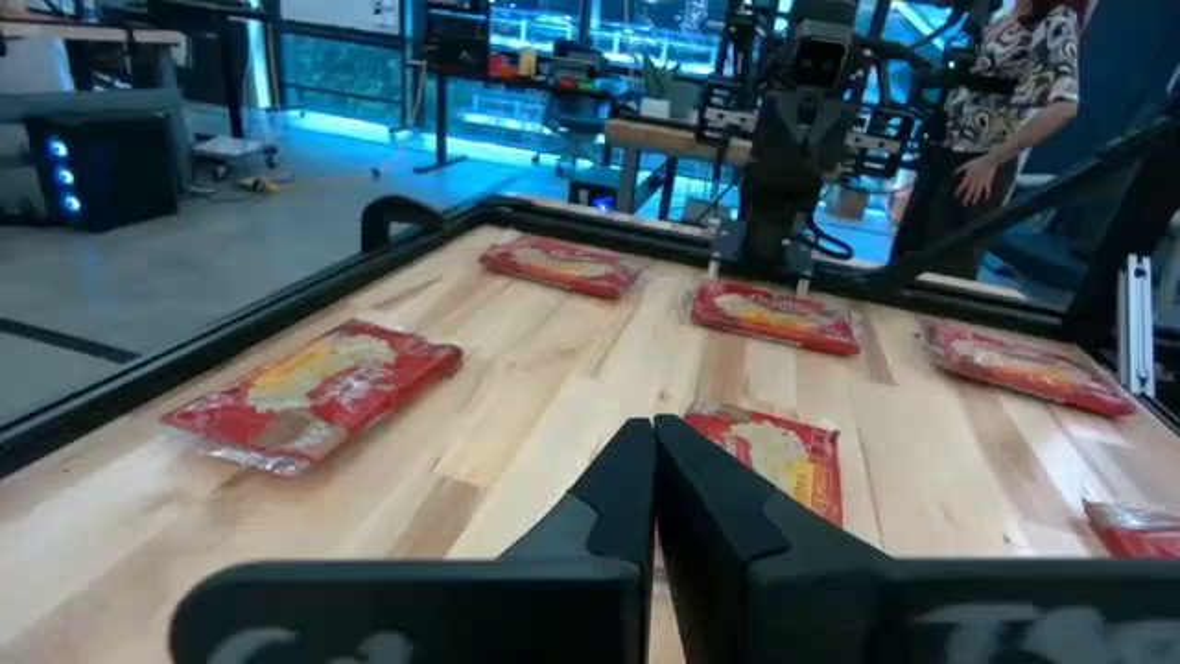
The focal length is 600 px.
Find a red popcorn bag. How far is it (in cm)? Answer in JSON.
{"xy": [271, 423], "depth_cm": 34.8}
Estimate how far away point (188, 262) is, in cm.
251.2
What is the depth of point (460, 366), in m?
0.467
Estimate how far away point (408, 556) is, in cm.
29.4
